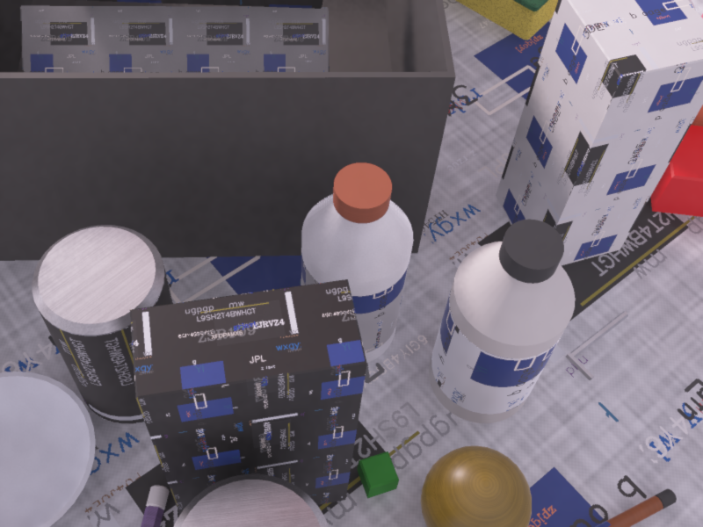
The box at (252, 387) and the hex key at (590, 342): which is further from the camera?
The hex key
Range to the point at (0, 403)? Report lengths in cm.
Roughly 51.4 centimetres
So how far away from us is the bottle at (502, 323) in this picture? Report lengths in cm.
Roughly 44.4 centimetres
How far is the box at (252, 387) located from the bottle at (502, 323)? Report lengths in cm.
Roughly 15.1 centimetres
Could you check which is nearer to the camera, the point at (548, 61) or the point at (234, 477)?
The point at (234, 477)
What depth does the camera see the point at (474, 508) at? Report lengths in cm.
Roughly 44.8 centimetres
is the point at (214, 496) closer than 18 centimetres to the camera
No
